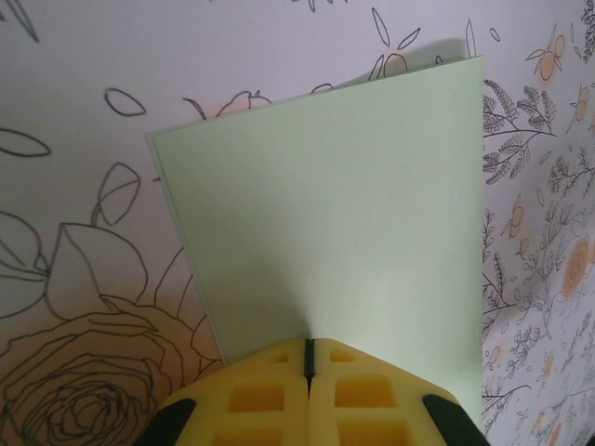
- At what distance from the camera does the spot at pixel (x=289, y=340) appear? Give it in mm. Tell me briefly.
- The spot at pixel (x=289, y=340) is at a depth of 89 mm.
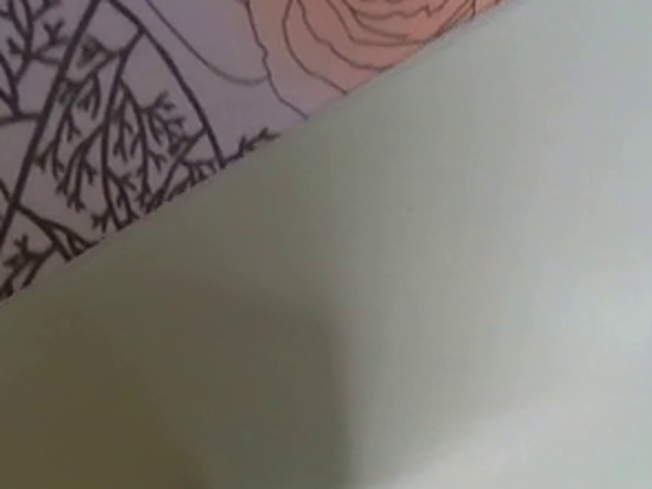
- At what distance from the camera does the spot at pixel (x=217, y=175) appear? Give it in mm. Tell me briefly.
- The spot at pixel (x=217, y=175) is at a depth of 79 mm.
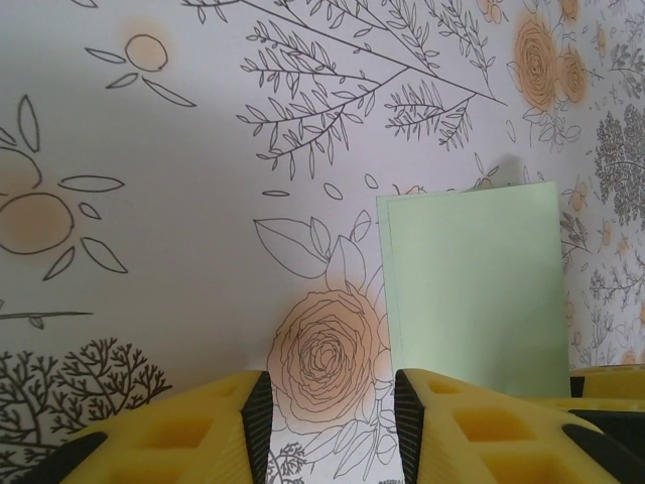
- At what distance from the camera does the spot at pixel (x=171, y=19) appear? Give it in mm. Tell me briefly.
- The spot at pixel (x=171, y=19) is at a depth of 88 mm.
